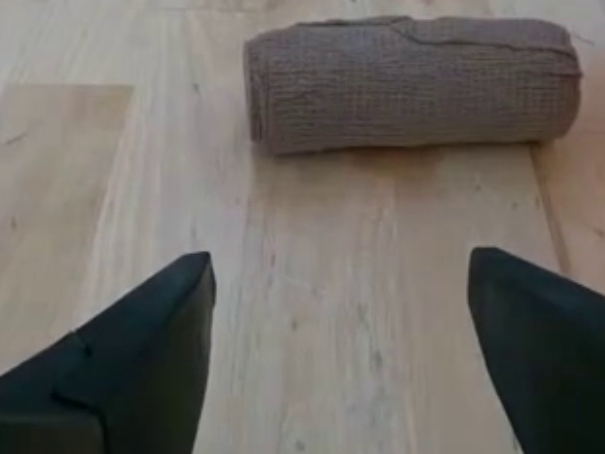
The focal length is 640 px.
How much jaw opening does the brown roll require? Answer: 4.1cm
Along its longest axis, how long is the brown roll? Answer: 10.6cm
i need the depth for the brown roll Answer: 19.4cm
